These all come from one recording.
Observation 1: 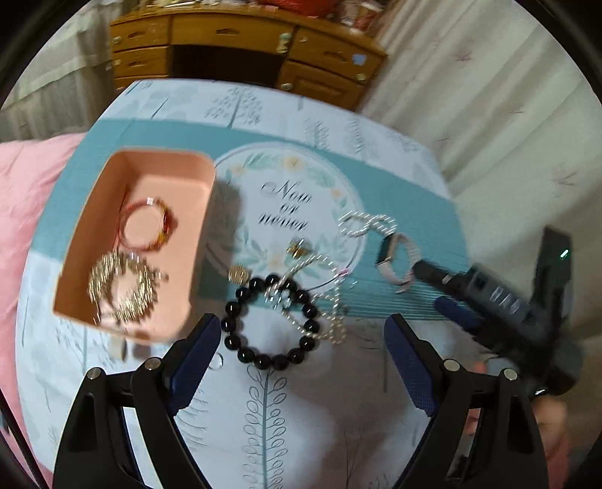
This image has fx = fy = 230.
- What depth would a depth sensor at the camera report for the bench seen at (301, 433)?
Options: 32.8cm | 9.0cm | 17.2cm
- 17.2cm
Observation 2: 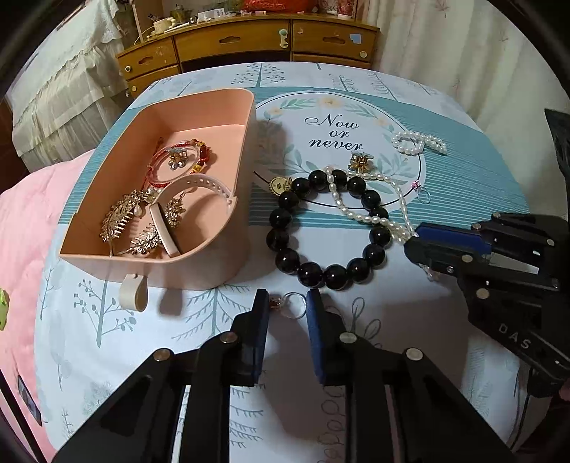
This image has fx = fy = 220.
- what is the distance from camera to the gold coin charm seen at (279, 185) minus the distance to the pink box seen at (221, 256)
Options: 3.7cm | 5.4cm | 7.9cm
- 5.4cm
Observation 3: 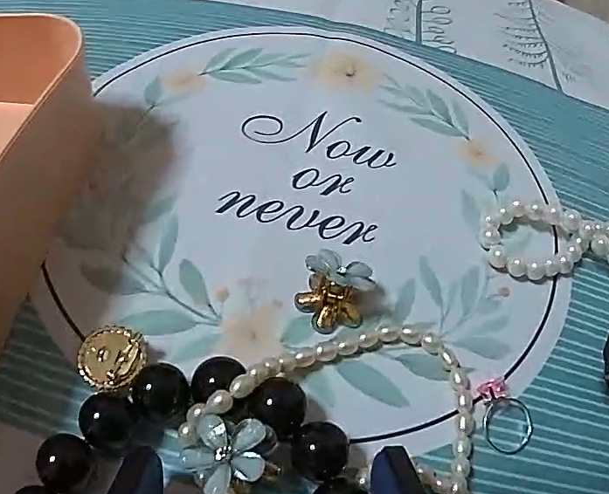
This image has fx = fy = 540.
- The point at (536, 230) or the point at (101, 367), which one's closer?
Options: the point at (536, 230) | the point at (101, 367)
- the point at (101, 367)
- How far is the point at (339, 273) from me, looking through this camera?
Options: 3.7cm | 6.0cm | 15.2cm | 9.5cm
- 15.2cm
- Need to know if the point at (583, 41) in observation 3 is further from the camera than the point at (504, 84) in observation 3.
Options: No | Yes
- Yes
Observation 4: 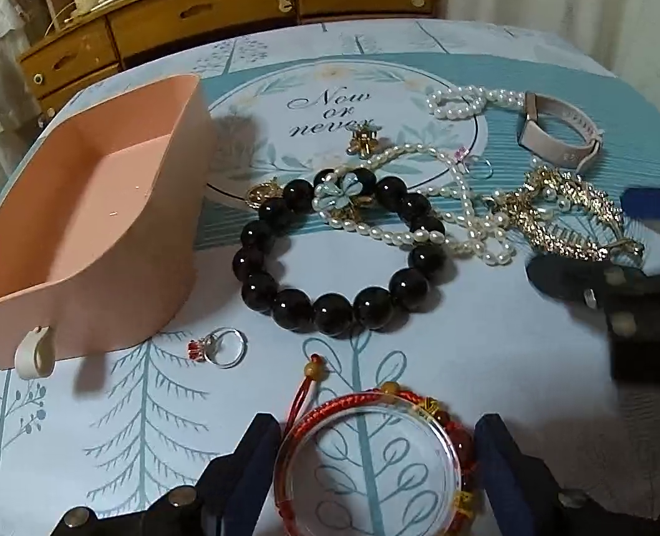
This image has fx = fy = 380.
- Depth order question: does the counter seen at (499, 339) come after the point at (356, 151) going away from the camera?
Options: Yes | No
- No
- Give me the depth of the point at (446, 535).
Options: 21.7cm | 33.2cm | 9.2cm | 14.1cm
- 9.2cm
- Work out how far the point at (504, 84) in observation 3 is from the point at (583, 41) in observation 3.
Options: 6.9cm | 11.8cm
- 11.8cm
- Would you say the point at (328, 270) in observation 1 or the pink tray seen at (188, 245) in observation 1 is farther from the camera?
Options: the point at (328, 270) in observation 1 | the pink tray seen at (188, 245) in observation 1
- the point at (328, 270) in observation 1
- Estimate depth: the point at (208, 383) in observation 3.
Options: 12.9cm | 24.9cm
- 12.9cm
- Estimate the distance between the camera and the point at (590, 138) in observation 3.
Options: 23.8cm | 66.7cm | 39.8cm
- 23.8cm
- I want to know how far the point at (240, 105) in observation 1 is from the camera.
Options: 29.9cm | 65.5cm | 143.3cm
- 29.9cm
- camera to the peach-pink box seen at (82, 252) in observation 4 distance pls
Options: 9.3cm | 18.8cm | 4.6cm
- 18.8cm
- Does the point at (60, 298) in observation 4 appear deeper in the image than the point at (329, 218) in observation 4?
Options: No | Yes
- No
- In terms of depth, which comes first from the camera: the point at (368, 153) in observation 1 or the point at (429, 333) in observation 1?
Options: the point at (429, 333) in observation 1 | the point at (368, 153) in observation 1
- the point at (429, 333) in observation 1
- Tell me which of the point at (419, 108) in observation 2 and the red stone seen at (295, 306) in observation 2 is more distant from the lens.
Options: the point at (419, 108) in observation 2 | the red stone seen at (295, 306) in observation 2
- the point at (419, 108) in observation 2
